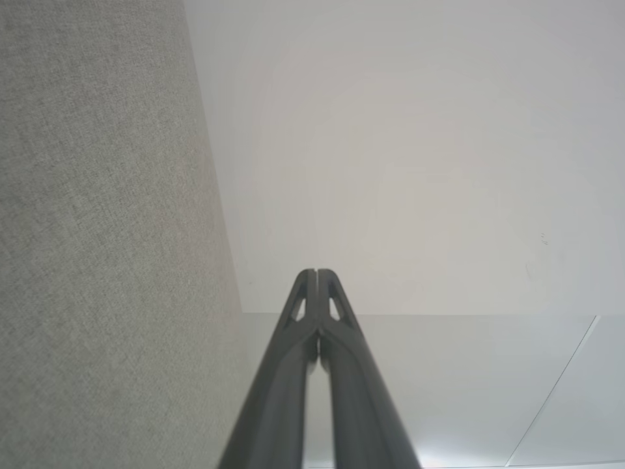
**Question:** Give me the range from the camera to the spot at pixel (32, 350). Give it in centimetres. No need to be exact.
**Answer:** 14 cm

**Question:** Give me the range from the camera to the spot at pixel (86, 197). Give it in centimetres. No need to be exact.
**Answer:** 17 cm

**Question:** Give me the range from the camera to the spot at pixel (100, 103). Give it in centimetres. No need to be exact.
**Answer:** 18 cm

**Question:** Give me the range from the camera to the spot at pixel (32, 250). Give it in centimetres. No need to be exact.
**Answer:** 14 cm

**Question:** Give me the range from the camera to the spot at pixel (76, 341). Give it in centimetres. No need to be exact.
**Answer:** 17 cm

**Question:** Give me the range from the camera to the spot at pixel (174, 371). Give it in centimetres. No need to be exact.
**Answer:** 27 cm

